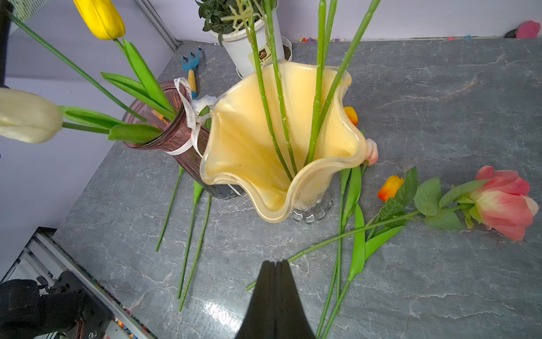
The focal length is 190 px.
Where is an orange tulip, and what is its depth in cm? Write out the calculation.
Pixel: (390, 187)
Edges: (382, 200), (398, 177)
Size in pixels = sqrt((398 - 382)**2 + (200 - 177)**2) = 28 px
Real size ~ 4.2 cm
Depth = focal length * real size / size in pixels = 190 * 4.2 / 28 = 28.5 cm
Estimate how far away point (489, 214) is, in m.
0.246
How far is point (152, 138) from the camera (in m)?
0.224
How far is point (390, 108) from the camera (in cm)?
38.4
